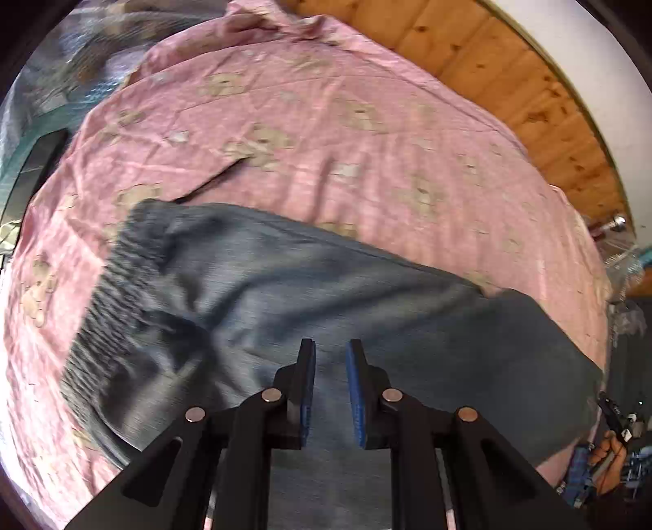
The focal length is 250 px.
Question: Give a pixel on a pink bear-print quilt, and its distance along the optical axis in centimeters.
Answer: (326, 135), 24.4 centimetres

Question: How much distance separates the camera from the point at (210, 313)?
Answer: approximately 14.7 centimetres

